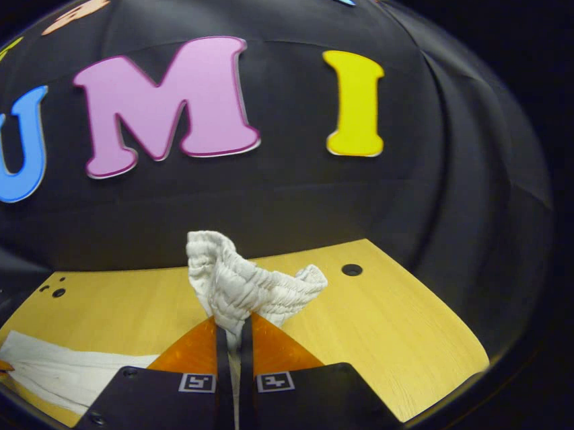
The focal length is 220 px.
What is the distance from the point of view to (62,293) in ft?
1.079

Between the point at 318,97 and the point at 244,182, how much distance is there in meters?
0.285

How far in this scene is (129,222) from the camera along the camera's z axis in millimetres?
418

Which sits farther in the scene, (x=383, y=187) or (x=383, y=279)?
(x=383, y=187)

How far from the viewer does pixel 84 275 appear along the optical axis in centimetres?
43.6

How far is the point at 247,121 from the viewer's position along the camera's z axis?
396 mm

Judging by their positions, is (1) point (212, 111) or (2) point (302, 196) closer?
(1) point (212, 111)

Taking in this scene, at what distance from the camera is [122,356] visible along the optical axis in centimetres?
21.2

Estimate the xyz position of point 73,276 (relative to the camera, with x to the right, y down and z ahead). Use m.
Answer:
(-0.688, 0.236, 0.418)

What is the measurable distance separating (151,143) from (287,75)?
1.083ft

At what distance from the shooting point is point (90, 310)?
1.025ft

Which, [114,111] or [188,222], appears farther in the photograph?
[188,222]

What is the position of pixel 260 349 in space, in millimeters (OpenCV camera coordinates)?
(-8, 74, 85)

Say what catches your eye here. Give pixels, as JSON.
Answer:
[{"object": "gathered elastic waist", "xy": [243, 287]}]

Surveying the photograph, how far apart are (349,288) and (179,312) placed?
1.244 ft

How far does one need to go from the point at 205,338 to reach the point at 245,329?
0.078 ft

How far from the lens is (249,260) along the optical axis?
0.593m

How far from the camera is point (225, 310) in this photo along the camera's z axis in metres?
0.120
